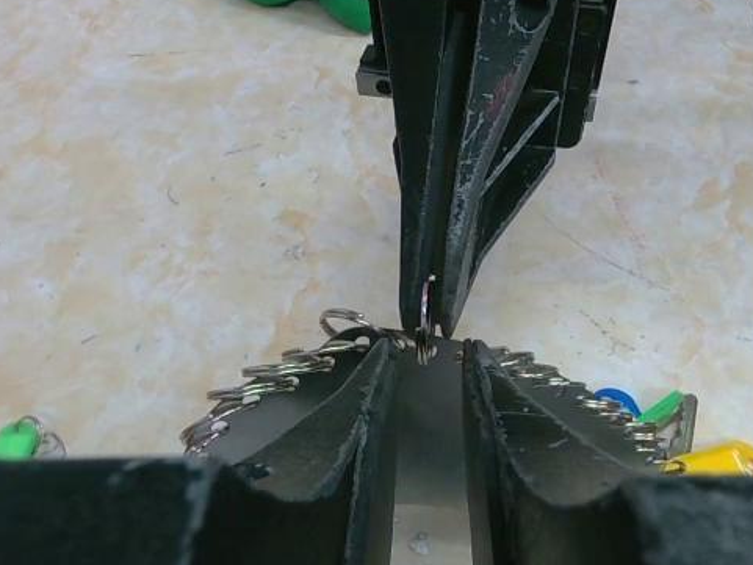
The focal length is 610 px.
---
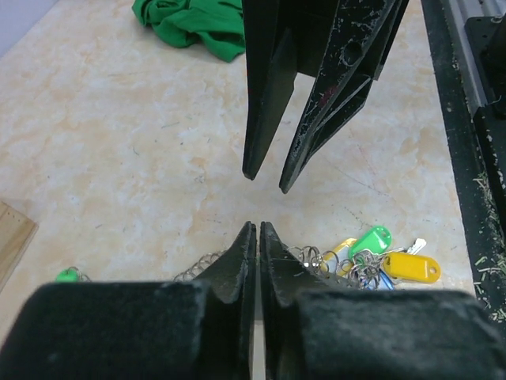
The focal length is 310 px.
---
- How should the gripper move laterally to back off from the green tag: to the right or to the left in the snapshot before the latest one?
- right
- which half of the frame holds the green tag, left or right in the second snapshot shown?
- left
